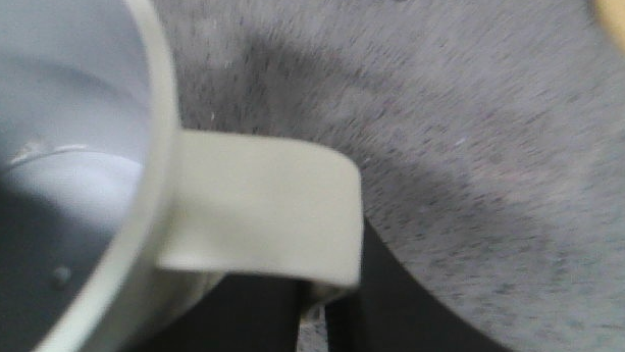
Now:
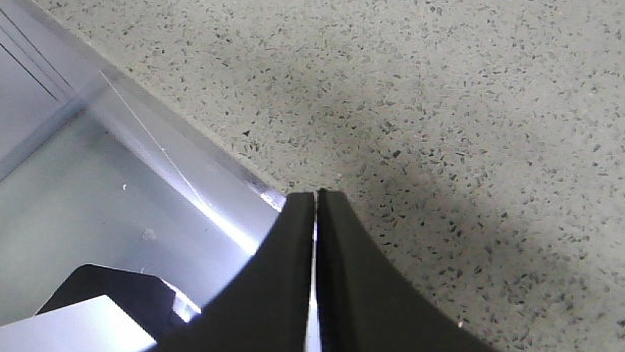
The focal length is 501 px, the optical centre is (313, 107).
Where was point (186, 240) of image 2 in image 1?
out of view
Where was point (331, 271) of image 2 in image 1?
on the gripper
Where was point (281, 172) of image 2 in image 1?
out of view
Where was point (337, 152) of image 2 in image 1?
out of view
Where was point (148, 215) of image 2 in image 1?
out of view
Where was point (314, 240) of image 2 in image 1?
on the gripper
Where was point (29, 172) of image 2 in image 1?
out of view
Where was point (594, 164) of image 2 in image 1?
out of view
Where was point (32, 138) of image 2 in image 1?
out of view
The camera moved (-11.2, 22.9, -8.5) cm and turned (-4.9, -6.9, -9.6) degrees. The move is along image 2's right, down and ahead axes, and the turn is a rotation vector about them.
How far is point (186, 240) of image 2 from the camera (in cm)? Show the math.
Same point in image 1: out of view, so can't triangulate
Estimated depth ≈ 100.1 cm
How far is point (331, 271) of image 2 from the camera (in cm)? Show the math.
Same point in image 1: it moves with the camera, so can't triangulate
Estimated depth ≈ 8.3 cm
